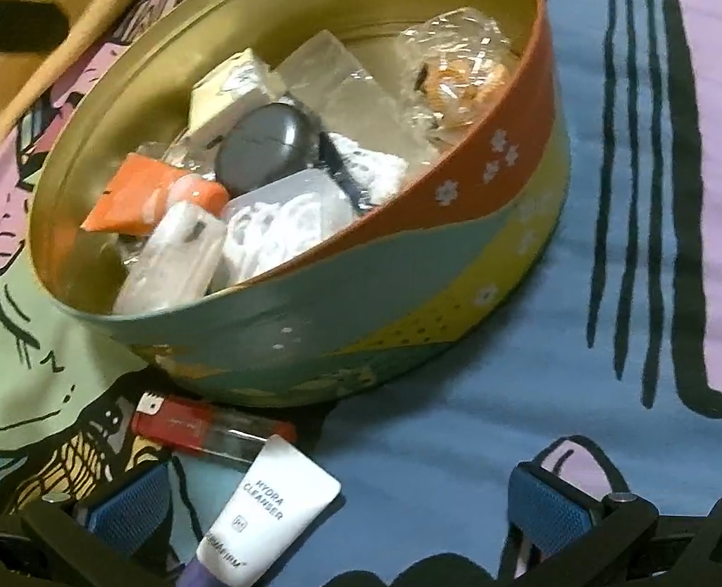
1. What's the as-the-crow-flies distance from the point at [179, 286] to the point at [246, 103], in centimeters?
~13.5 centimeters
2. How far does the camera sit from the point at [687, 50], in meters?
~0.224 meters
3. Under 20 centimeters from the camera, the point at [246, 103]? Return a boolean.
False
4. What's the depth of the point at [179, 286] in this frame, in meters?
~0.193 meters
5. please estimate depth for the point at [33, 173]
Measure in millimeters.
~394 millimeters
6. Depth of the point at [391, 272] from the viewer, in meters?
~0.158 meters
